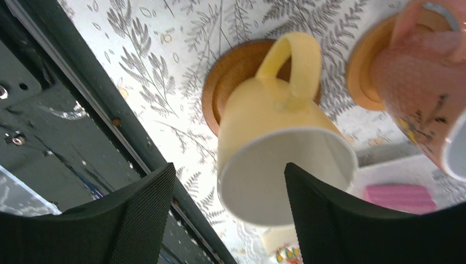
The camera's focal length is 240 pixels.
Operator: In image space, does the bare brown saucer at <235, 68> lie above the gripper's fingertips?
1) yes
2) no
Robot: 1
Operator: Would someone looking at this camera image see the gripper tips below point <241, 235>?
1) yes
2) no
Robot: 2
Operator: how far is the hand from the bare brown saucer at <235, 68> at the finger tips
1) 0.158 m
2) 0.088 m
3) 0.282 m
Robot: 2
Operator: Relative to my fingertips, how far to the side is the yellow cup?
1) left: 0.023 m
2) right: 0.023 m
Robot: 2
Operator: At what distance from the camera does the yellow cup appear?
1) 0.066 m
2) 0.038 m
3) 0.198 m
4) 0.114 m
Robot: 4
